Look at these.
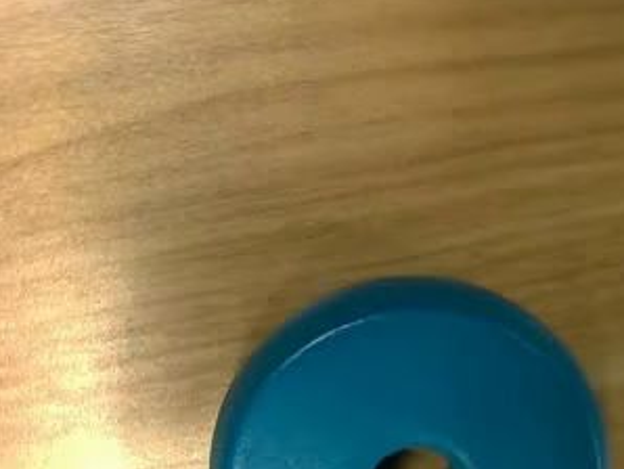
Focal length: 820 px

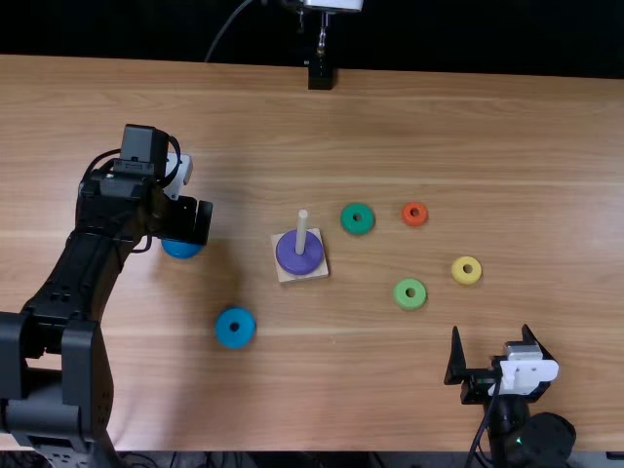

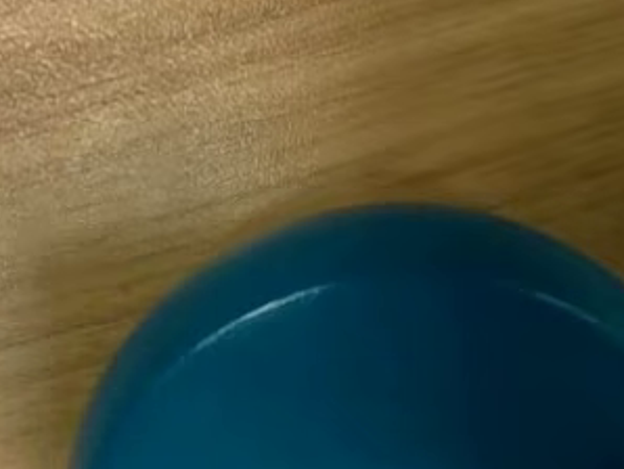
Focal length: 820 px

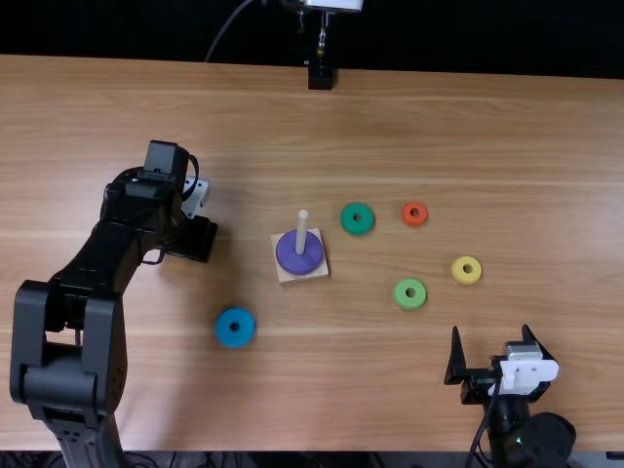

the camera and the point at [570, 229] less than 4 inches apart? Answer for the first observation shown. No.
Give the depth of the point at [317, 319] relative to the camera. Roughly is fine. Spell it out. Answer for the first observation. Five inches.
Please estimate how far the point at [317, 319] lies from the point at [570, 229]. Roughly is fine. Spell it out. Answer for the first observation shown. Two inches.
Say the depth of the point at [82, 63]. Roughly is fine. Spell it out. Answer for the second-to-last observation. Three inches.
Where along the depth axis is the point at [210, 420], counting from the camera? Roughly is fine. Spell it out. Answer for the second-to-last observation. Three inches.
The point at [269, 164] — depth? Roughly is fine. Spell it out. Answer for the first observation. Six inches.
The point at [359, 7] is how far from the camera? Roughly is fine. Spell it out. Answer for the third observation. Three inches.
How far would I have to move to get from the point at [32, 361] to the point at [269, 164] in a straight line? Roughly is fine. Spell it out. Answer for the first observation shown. Two inches.
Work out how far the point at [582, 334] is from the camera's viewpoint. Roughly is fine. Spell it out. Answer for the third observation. Three inches.
